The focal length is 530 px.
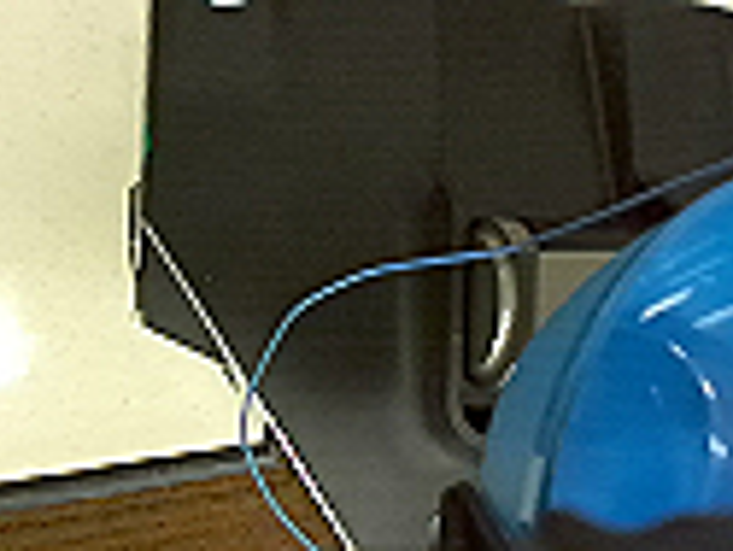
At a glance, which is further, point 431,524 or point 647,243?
point 431,524

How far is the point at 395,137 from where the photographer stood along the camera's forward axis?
41.6 cm

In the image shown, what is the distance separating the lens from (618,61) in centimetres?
49.9

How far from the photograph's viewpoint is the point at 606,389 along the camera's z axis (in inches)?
7.01

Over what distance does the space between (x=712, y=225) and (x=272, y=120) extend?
32.2 centimetres

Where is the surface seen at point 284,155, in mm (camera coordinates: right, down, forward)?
(-61, -90, 401)

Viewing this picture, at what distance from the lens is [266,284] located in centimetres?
38.0

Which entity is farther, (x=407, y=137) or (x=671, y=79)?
(x=671, y=79)

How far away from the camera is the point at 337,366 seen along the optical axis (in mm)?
380

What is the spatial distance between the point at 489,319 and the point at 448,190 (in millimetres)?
105

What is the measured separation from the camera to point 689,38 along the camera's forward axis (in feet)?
1.68

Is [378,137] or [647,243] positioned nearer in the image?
[647,243]

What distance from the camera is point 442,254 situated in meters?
0.39

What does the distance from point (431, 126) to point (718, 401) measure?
0.30m

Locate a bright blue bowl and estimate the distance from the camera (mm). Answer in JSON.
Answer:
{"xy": [718, 354], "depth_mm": 181}

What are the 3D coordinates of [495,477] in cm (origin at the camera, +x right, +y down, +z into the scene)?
(3.2, 5.1, 13.2)

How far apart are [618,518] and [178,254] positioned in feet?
1.02

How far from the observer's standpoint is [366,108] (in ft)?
1.37
